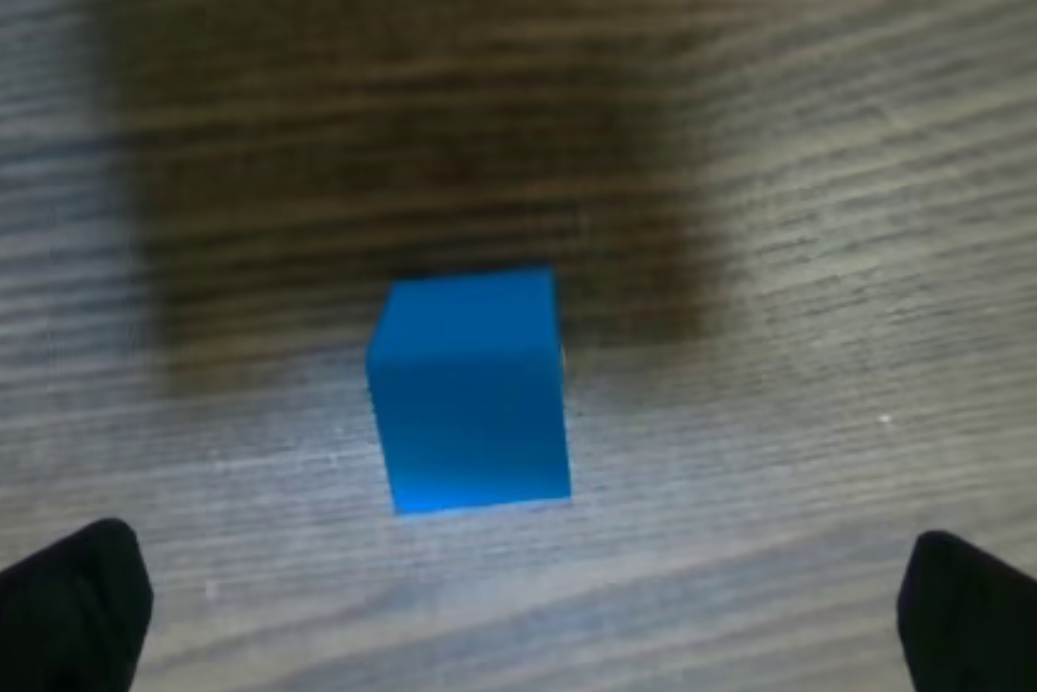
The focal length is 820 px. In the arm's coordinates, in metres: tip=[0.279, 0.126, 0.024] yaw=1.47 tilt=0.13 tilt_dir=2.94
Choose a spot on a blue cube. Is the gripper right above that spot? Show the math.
Blue cube: at (470, 395)
Spot straight below the gripper: (522, 500)
Offset right in the picture ≈ -0.007 m
Offset up in the picture ≈ 0.016 m
Picture right, in the arm's axes = (cos(yaw), sin(yaw)) = (cos(1.47), sin(1.47)) = (0.101, 0.995)
Picture up, in the arm's axes = (-sin(yaw), cos(yaw)) = (-0.995, 0.101)
Move = offset right × picture right + offset up × picture up = -0.007 × (0.101, 0.995) + 0.016 × (-0.995, 0.101) = (-0.017, -0.005) m
New position = tip + move = (0.279, 0.126) + (-0.017, -0.005) = (0.262, 0.121) m
Length of the move = √((-0.017)² + (-0.005)²) = 0.018 m
Lined up (within 0.02 m)? 0.018 < 0.02, so yes
